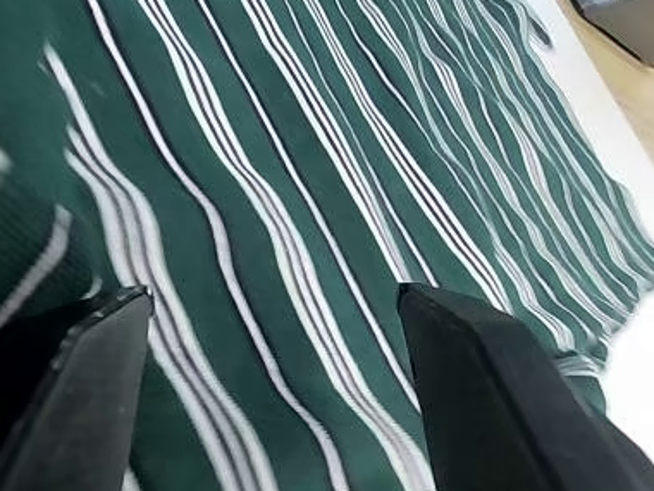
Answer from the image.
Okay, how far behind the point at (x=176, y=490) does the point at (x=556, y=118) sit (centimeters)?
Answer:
30.9 cm.
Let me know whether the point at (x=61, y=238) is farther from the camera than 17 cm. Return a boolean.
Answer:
False
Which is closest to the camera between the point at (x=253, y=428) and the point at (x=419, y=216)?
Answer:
The point at (x=253, y=428).
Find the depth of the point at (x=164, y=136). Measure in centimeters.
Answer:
13.6 cm.
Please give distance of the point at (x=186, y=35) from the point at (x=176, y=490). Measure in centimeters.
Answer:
13.2 cm.
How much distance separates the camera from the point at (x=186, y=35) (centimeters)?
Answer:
16.3 cm.
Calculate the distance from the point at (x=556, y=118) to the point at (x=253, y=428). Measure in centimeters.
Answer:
36.4 cm.
